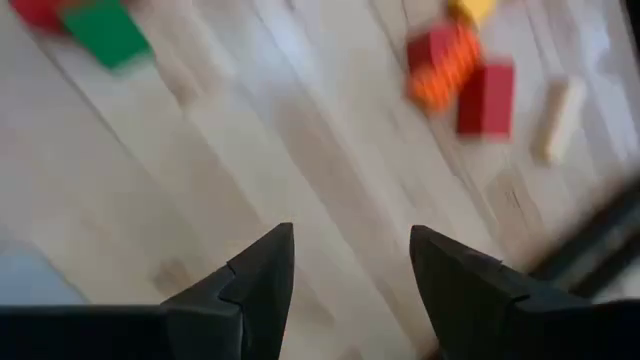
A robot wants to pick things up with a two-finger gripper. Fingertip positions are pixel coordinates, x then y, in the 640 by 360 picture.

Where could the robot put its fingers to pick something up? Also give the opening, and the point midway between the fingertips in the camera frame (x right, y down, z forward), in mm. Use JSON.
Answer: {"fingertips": [[404, 60], [498, 58]], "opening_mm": 90, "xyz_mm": [103, -100, 264]}

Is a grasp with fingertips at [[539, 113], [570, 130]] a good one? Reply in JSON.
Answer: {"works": true}

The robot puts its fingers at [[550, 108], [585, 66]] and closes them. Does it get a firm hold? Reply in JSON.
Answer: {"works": false, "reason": "finger_hits_object"}

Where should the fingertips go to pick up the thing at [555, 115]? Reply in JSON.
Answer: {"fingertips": [[531, 101], [571, 154]]}

